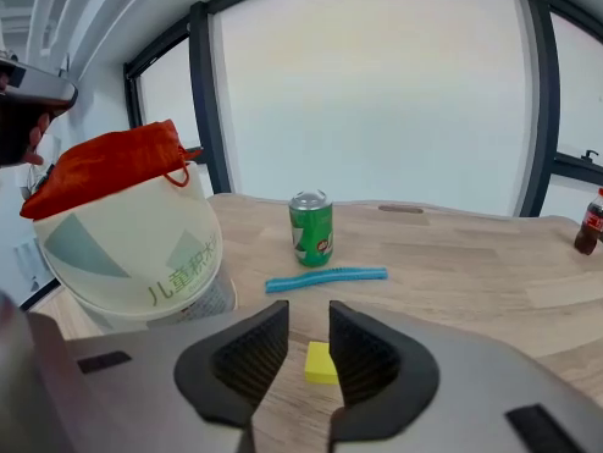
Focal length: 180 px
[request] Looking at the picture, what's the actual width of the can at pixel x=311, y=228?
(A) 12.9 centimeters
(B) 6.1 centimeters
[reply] B
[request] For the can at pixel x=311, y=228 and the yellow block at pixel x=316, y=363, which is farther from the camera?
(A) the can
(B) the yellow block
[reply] A
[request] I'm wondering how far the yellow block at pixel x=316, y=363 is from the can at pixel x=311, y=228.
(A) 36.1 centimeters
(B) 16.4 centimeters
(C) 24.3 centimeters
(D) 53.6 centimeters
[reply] B
